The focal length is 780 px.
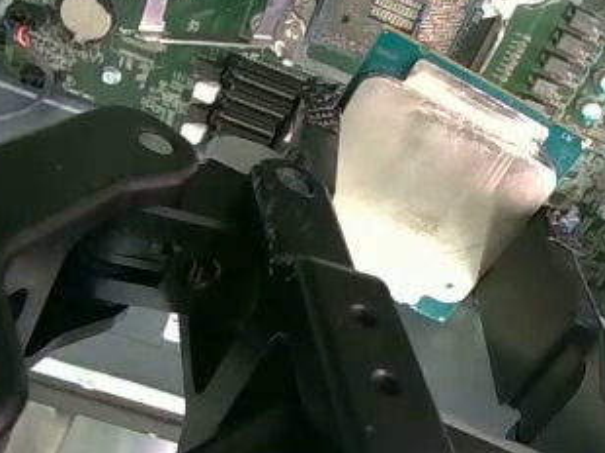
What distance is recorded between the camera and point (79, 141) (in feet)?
0.327

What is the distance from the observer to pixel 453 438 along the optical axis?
3.32 inches

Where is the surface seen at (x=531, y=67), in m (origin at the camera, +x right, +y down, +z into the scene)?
(0.095, -0.066, 0.313)

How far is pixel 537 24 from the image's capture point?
30.2 centimetres

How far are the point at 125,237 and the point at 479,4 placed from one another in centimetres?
23.3

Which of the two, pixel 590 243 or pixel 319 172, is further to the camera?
pixel 590 243

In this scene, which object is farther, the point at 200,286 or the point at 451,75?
the point at 451,75

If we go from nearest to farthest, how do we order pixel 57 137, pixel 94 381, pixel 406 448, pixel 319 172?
pixel 406 448 → pixel 57 137 → pixel 319 172 → pixel 94 381

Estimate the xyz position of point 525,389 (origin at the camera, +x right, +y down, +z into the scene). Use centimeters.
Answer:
(3.6, 2.6, 12.3)

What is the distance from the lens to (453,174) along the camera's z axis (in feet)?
0.456

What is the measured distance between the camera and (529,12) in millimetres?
299

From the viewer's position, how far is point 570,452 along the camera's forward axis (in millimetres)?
100

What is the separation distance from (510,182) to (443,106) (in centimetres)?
1.9

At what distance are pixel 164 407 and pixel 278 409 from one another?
158 millimetres

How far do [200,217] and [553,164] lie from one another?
7.0cm

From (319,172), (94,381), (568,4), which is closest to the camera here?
(319,172)

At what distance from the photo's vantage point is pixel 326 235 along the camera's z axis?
0.103 m

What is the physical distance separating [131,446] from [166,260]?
1.067ft

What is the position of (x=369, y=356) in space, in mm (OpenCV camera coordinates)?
(7, 13, 80)

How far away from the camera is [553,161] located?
0.464 ft

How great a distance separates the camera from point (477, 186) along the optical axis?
5.52 inches

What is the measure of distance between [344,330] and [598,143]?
0.281 m
